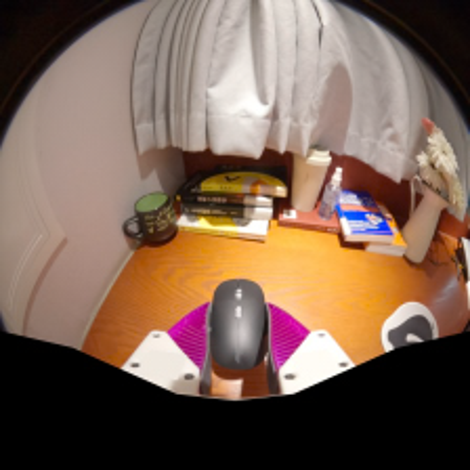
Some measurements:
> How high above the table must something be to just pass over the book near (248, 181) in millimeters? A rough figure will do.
approximately 96mm
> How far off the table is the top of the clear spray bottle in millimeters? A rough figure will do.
approximately 153mm
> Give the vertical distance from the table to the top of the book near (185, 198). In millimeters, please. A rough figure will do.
approximately 75mm
